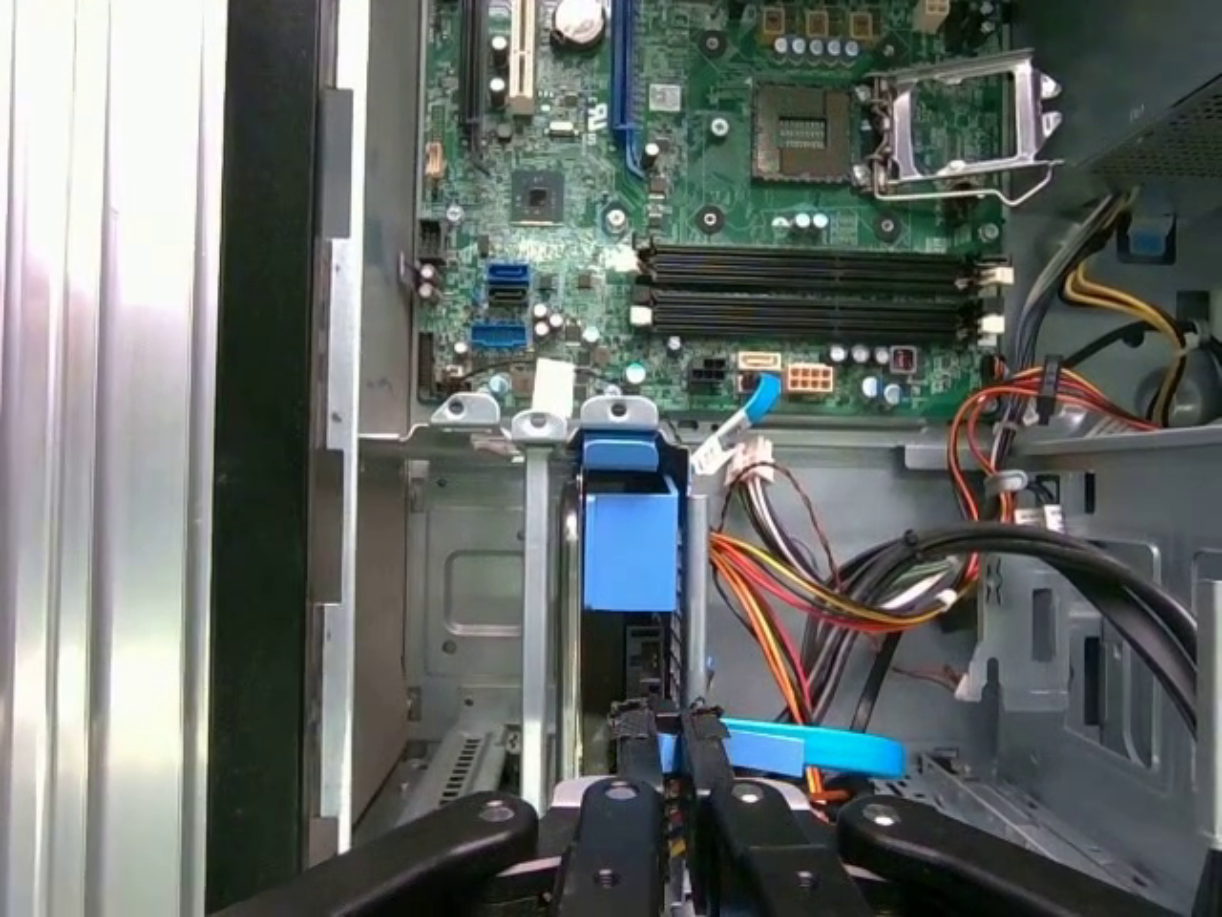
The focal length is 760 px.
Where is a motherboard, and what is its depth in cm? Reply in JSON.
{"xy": [646, 209], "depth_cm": 31.7}
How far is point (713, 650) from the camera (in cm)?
32.5
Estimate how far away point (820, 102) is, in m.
0.319
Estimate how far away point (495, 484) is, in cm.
32.7
